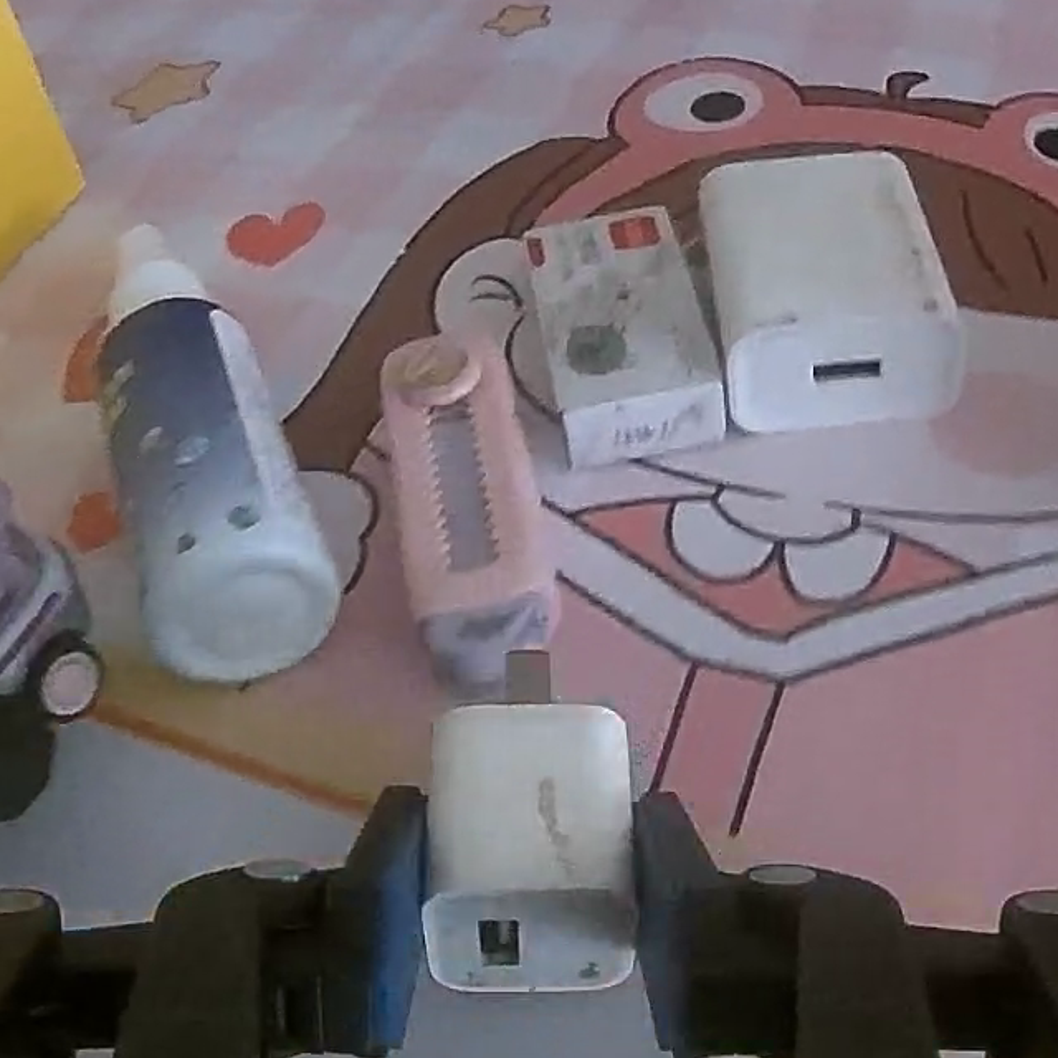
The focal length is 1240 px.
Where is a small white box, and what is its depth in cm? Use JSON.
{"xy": [620, 338], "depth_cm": 22.9}
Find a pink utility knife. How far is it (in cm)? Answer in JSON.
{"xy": [463, 485], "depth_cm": 21.4}
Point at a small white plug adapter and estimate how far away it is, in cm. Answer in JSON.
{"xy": [531, 834], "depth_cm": 13.3}
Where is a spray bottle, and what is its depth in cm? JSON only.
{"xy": [217, 453], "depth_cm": 20.2}
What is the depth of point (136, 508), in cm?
20.3
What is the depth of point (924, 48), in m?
0.307
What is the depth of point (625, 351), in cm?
22.7
